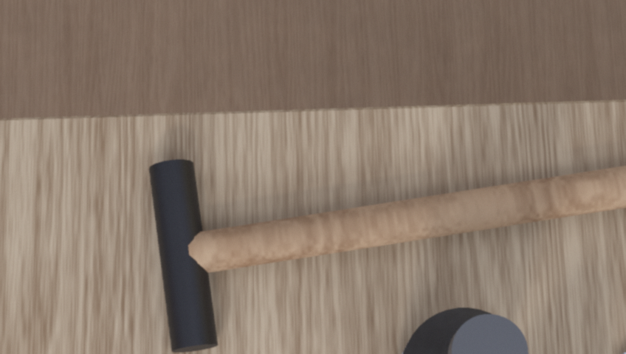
I want to know how far the hammer near (338, 231) is from the camera. Answer in centimetres. Tell me briefly.
=> 68.9 centimeters.
Report the point-to-point distance between pixel (185, 285) and the hammer near (338, 231). Answer in centimetres. Tell me briefly.
=> Roughly 9.3 centimeters in a straight line.
In this picture, how far from the camera is pixel (167, 59)? Answer in centimetres. Tell me briefly.
=> 165.2 centimeters.
camera to pixel (406, 140) distance pls
Answer in centimetres. Tell me briefly.
=> The depth is 72.8 centimeters.
How far away from the viewer does pixel (290, 232) sit? Answer in centimetres. Tell me briefly.
=> About 69.0 centimeters from the camera.
